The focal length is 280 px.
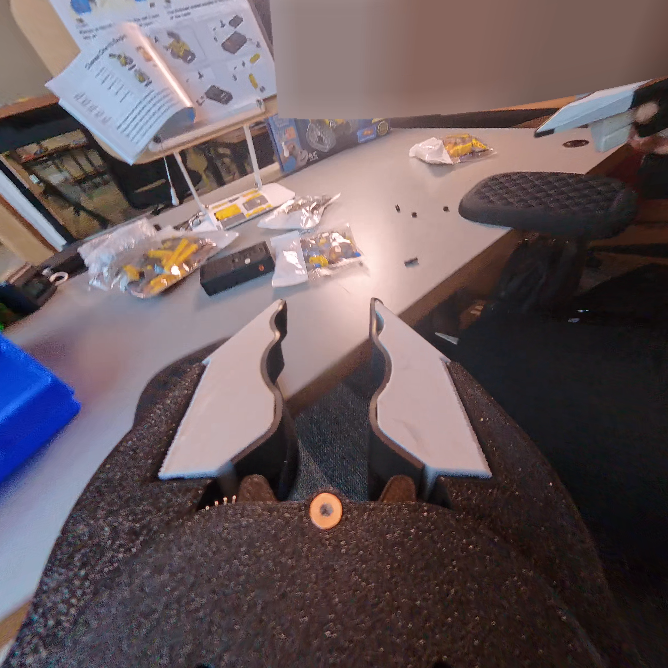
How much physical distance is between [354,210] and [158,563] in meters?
0.514

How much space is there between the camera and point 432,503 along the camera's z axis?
0.067m

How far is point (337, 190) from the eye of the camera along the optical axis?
1.887ft

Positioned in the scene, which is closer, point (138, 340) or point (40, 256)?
point (138, 340)

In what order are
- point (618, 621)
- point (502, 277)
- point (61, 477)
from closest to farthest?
point (618, 621) < point (61, 477) < point (502, 277)

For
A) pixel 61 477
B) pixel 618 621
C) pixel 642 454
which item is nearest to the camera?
pixel 618 621

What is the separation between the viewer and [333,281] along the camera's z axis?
14.04 inches

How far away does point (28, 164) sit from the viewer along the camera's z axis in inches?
135.62

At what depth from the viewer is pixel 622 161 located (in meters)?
0.451

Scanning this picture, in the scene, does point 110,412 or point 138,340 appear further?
point 138,340

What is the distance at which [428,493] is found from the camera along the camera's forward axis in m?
0.066

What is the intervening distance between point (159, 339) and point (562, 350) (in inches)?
16.96

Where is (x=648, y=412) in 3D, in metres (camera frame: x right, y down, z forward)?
(0.215, 0.054, 0.191)

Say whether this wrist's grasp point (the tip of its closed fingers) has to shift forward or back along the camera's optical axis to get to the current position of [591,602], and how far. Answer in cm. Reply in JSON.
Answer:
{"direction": "back", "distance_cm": 10.8}

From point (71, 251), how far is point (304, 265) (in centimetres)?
57.6

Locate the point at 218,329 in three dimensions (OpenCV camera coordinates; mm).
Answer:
(-139, -5, 339)

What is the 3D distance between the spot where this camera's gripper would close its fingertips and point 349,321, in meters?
0.146

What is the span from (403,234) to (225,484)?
1.300 feet

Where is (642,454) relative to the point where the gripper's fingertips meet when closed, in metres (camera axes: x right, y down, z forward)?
(0.199, 0.092, 0.028)

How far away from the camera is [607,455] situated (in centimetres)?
18.9

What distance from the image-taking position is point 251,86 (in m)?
0.502

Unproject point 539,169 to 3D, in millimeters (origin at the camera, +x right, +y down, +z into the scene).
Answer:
(321, -257, 438)

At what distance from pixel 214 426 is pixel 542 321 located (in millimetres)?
307

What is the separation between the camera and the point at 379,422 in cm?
7.4

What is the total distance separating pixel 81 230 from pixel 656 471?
15.555ft

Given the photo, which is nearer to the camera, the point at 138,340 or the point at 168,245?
the point at 138,340

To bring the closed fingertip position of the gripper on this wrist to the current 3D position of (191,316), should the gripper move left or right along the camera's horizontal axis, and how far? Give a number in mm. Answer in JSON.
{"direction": "left", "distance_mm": 191}
